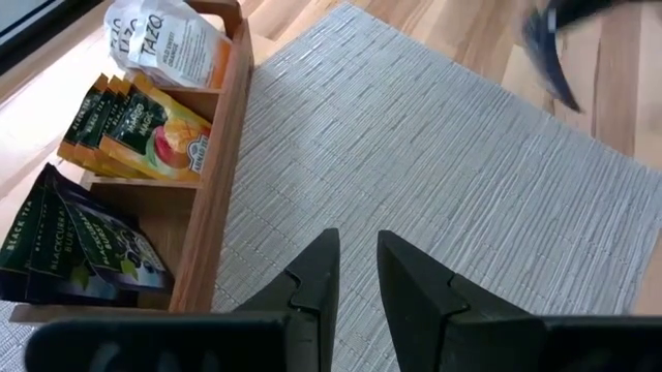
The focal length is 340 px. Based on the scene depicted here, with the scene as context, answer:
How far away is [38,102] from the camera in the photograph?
0.29m

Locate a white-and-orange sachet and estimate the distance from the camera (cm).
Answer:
[164,41], 23.9 cm

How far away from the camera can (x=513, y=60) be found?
0.36 metres

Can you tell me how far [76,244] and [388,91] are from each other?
269mm

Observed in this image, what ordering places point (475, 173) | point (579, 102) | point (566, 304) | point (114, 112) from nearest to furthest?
point (114, 112)
point (566, 304)
point (475, 173)
point (579, 102)

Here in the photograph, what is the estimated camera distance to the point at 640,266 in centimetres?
25.9

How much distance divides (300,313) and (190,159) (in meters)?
0.20

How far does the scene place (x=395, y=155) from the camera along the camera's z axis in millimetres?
288

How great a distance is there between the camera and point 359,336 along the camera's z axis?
220 mm

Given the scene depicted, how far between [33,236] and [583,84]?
1.533 ft

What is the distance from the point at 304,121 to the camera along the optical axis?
29.8cm

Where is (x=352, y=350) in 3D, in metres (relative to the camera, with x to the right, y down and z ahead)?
(0.012, 0.105, 0.216)

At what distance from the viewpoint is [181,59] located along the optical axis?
246 millimetres

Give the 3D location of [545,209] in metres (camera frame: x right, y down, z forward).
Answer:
(0.176, 0.017, 0.275)

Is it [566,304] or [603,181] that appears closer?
[566,304]

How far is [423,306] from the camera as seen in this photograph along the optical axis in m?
0.07

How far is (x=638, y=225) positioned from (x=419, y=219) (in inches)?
7.36

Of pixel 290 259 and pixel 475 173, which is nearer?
pixel 290 259
